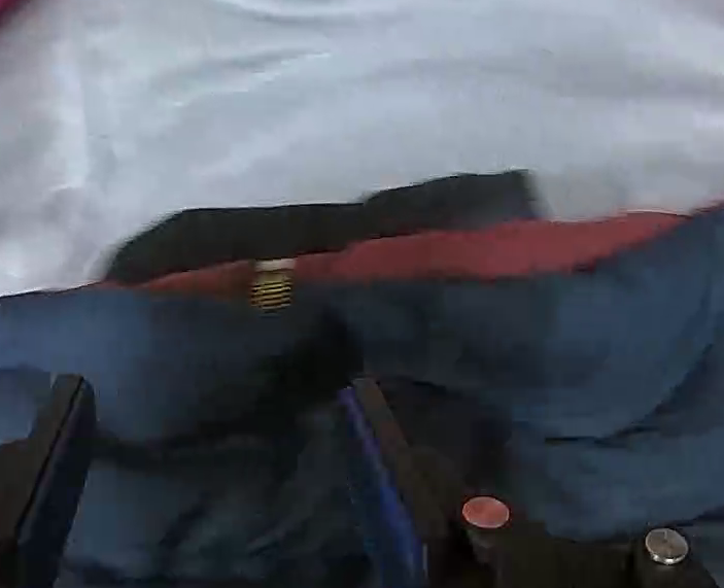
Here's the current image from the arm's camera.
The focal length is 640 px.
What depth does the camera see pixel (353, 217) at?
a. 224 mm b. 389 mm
a
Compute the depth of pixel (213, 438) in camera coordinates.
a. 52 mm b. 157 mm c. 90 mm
b
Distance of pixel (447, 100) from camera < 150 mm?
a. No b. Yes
a
